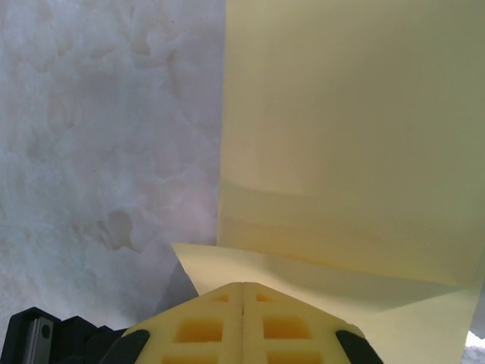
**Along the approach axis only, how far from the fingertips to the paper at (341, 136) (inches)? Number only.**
1.1

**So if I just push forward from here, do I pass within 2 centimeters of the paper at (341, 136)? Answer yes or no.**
no

